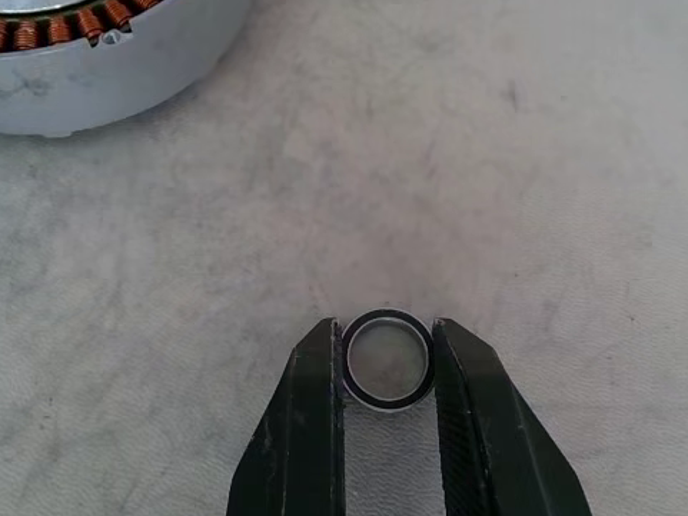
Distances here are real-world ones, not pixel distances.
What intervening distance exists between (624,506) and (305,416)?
68mm

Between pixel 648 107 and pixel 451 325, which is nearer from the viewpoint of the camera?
pixel 451 325

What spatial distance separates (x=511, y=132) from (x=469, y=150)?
0.01 m

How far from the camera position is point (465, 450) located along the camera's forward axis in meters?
0.08

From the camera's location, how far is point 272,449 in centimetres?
7.1

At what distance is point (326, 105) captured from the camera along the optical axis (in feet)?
0.42

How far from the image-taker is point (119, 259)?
0.362 feet

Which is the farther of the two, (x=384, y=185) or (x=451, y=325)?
(x=384, y=185)

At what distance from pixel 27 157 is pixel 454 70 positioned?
99 millimetres

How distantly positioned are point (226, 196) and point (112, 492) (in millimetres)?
60

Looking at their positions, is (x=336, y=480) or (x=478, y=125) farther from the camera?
(x=478, y=125)

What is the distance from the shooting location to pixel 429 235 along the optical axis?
0.393 feet

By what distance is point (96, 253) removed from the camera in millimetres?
111

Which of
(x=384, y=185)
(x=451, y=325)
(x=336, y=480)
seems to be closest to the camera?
(x=336, y=480)

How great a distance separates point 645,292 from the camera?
4.74 inches

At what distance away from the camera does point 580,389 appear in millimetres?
111

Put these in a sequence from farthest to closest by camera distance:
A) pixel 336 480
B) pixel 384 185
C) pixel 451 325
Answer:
1. pixel 384 185
2. pixel 451 325
3. pixel 336 480

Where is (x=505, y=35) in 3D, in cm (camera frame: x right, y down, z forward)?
(4.1, -5.6, 14.3)

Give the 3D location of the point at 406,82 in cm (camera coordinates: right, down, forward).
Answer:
(1.5, -4.2, 13.4)

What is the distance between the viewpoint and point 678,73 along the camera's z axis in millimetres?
144

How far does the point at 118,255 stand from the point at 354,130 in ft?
0.19

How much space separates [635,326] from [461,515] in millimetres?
64

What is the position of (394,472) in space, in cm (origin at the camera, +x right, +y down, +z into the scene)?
(0.9, 3.8, 10.2)
